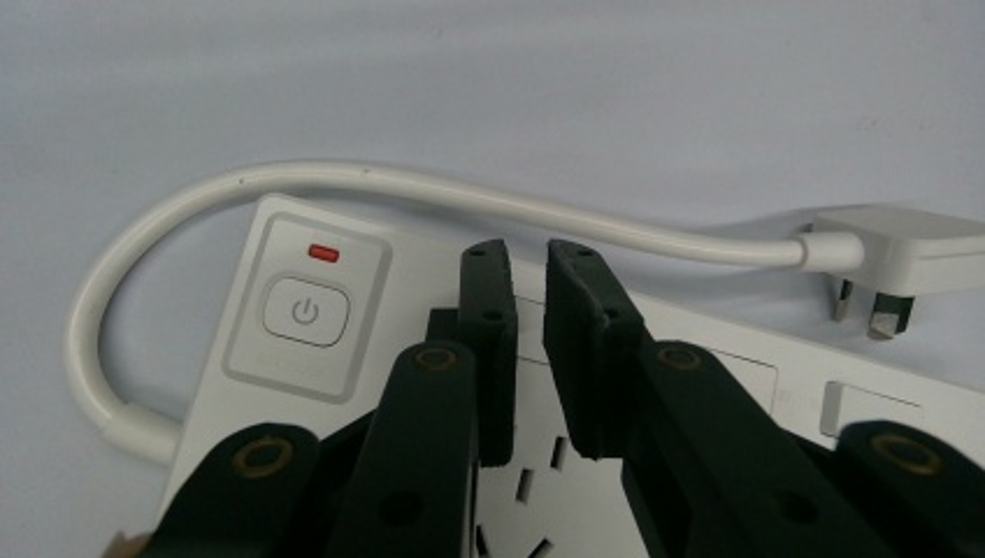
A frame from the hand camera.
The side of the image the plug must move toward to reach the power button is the left.
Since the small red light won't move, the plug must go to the left in the image to meet it.
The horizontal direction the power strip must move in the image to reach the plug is right.
